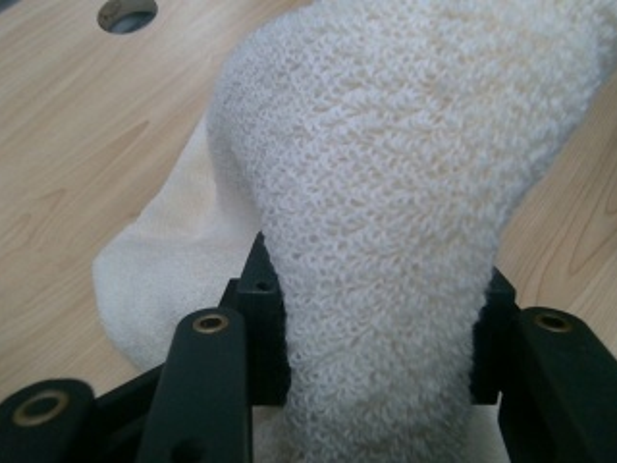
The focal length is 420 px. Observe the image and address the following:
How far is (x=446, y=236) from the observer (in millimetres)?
72

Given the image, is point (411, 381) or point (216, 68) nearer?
point (411, 381)

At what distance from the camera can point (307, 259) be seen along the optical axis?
0.246 ft

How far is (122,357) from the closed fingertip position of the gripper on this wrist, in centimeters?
16.9

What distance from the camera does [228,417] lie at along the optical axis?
5.2 centimetres

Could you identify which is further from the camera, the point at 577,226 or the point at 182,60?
the point at 182,60

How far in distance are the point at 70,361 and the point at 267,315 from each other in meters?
0.20

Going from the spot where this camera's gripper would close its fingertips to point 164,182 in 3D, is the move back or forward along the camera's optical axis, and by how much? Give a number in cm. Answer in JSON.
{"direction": "forward", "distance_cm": 15.7}

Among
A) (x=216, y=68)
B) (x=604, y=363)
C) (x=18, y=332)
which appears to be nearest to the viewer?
(x=604, y=363)

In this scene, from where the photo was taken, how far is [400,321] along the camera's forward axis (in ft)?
0.24

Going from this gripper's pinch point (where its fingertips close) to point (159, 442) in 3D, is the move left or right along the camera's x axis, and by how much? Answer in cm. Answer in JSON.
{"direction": "left", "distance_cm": 2.9}

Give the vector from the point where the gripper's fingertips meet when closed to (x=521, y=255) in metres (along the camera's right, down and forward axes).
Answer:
(0.114, 0.007, 0.130)

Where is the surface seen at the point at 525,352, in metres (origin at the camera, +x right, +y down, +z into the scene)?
(0.035, 0.020, 0.067)

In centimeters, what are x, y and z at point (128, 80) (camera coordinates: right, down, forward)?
(-13.4, -11.3, 31.1)

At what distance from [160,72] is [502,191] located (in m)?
0.30

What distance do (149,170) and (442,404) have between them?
0.25 meters

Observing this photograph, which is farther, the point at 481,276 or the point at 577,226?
the point at 577,226

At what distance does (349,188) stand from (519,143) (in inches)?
1.19

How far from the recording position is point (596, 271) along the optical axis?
0.783 feet

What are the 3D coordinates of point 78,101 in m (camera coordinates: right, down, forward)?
(-0.167, -0.094, 0.304)

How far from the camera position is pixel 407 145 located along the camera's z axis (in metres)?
0.07

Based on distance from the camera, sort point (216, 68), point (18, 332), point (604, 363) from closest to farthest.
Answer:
point (604, 363)
point (18, 332)
point (216, 68)

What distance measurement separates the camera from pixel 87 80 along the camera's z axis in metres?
0.31

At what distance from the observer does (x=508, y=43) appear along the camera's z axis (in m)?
0.07

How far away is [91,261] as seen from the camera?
250mm

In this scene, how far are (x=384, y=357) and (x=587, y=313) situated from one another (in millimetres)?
212

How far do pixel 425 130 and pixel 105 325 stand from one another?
0.20 m
